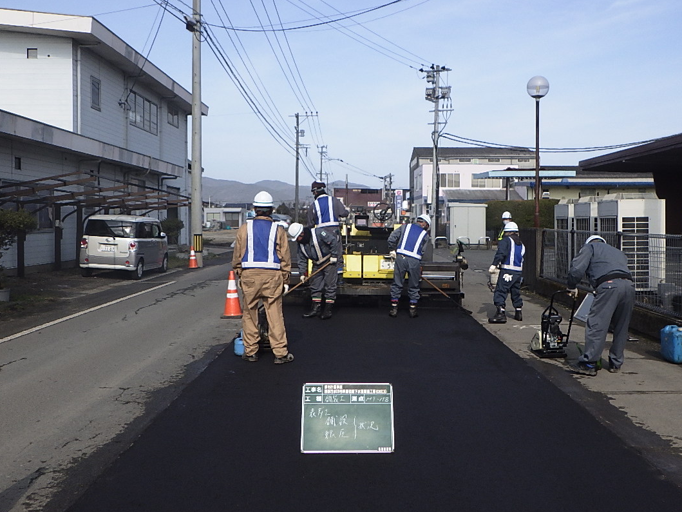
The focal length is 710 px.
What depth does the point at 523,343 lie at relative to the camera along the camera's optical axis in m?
9.90

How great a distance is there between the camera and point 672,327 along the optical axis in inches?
337

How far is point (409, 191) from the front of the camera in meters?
68.8

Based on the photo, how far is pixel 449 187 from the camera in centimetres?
7525

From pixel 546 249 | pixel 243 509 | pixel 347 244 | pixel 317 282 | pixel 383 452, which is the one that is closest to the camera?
pixel 243 509

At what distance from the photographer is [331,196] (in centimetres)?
1136

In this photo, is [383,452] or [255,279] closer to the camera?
[383,452]

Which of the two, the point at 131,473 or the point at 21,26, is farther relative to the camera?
the point at 21,26

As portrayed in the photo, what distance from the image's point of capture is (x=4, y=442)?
5.67m

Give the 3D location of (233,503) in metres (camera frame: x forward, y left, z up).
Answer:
(4.35, 0.65, -1.49)

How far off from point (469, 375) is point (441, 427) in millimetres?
1940

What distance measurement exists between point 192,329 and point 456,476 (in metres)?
6.86

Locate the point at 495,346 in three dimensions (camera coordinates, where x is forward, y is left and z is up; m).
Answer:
(9.41, -2.05, -1.20)

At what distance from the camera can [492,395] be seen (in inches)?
271

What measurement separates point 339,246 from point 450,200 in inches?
1853

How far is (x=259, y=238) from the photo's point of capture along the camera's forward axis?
812 centimetres

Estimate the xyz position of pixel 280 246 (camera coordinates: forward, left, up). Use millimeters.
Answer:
(8157, 690, 108)

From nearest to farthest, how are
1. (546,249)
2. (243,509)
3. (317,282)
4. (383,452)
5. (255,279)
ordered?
(243,509)
(383,452)
(255,279)
(317,282)
(546,249)

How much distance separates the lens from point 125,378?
303 inches

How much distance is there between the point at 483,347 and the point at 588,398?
2.49m

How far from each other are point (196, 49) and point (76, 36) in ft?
13.1

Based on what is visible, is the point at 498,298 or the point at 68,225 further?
the point at 68,225

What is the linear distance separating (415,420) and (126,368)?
3.77 metres
